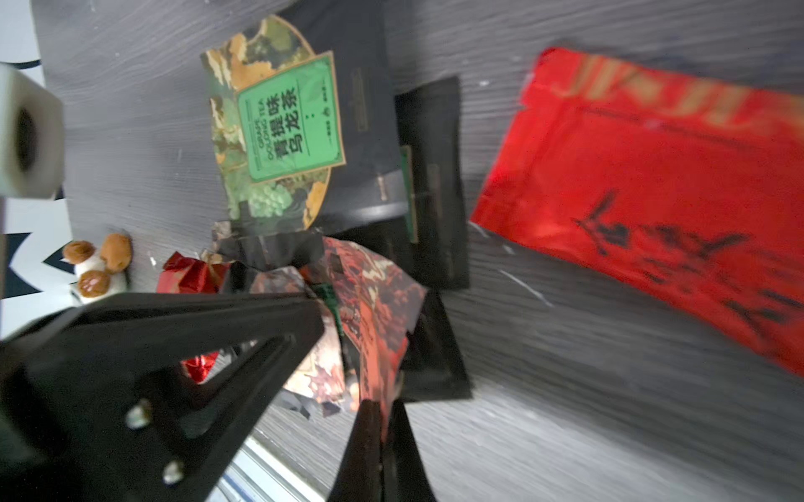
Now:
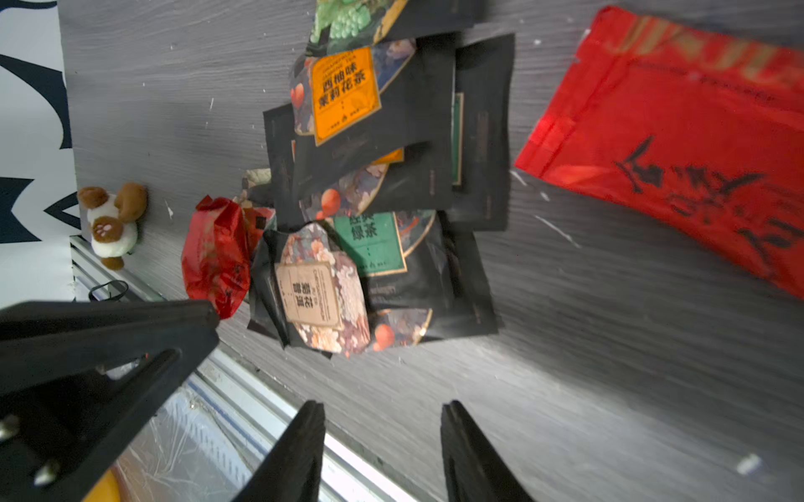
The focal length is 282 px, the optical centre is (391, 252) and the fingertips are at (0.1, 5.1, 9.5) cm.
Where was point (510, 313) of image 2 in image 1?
[484, 374]
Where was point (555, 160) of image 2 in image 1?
[511, 216]
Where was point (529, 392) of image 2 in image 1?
[514, 462]
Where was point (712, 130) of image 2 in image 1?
[681, 185]
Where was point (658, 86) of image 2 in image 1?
[614, 135]
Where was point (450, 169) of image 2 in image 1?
[405, 230]
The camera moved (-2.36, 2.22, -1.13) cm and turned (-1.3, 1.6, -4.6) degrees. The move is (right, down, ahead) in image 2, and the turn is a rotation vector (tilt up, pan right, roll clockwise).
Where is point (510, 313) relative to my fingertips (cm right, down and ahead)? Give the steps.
In image 1: (484, 374)
Lens distortion: small
With the camera's turn undone = (484, 374) rotated by (1.3, -1.6, 4.6) degrees = (465, 372)
Shift in y = 372 − 313 = 59 px
Pixels from centre = 372 − 252 = 120 px
Depth = (focal length × move down − pixels from centre × move ahead) ÷ shift = (282 × 2.22 − 120 × (-1.13)) ÷ 59 = (626.04 − (-135.6)) ÷ 59 = 761.64 ÷ 59 = 12.9 cm
Right of the camera ≈ 5.5 cm
Down from the camera ≈ 2.6 cm
Offset = (right, down, depth) − fingertips = (5.5, 2.6, 12.9) − (0.1, 5.1, 9.5) = (5.4, -2.5, 3.4) cm
Is that point where the fingertips would close? no
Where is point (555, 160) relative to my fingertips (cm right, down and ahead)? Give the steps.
In image 1: (511, 216)
Lens distortion: small
With the camera's turn undone = (511, 216) rotated by (1.3, -1.6, 4.6) degrees = (505, 219)
Shift in y = 219 − 160 = 59 px
Pixels from centre = 219 − 252 = -33 px
Depth = (focal length × move down − pixels from centre × move ahead) ÷ shift = (282 × 2.22 − (-33) × (-1.13)) ÷ 59 = (626.04 − 37.29) ÷ 59 = 588.75 ÷ 59 = 10.0 cm
Right of the camera ≈ 5.8 cm
Down from the camera ≈ -3.0 cm
Offset = (right, down, depth) − fingertips = (5.8, -3.0, 10.0) − (0.1, 5.1, 9.5) = (5.7, -8.1, 0.5) cm
Is that point where the fingertips would close? no
